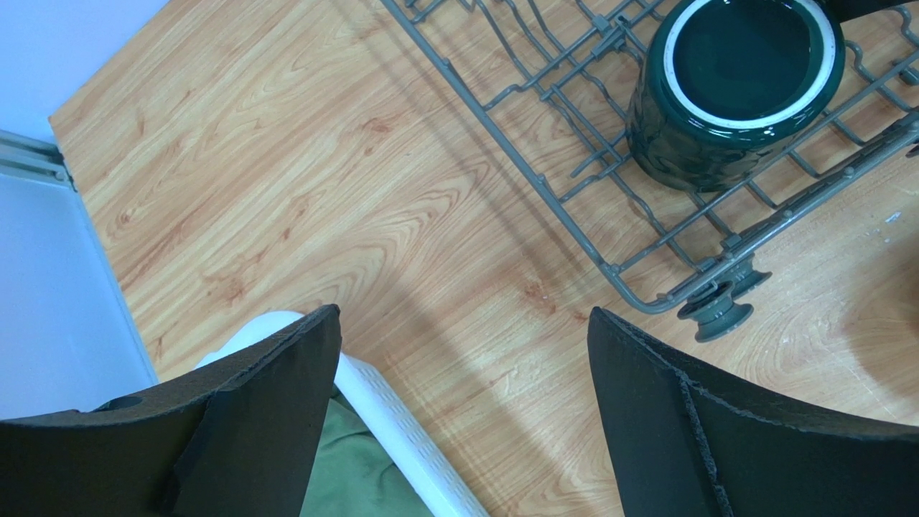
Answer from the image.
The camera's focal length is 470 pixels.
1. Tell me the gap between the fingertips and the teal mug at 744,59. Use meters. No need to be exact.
Approx. 0.18 m.
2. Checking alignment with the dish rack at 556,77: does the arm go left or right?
Right.
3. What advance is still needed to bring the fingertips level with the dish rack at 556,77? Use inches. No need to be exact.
Approx. 9 in.
